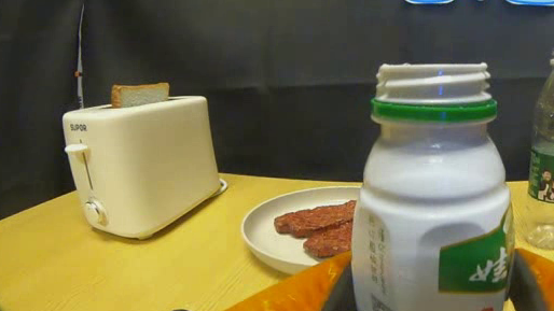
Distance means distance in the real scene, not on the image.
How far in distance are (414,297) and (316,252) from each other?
0.217 metres

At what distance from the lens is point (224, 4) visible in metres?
0.695

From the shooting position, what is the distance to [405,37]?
58.3 cm

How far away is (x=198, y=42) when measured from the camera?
2.383ft

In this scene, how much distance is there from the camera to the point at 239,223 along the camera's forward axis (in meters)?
0.421

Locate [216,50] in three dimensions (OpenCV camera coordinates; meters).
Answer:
(-0.143, -0.239, 0.716)

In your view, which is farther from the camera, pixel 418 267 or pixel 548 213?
pixel 548 213

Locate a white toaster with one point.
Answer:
(139, 166)

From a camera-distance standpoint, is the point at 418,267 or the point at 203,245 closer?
the point at 418,267

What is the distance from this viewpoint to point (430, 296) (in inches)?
3.63

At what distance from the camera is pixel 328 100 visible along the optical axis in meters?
0.656

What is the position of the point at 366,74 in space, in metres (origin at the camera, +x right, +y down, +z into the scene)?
(0.161, -0.170, 0.620)

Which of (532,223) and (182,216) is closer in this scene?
(532,223)

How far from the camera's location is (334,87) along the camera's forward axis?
25.44 inches

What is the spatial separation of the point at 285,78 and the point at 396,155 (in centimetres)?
60.5

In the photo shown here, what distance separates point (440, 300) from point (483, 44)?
2.019ft

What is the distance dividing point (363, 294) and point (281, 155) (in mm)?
599

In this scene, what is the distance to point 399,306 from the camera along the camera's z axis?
9.9 centimetres
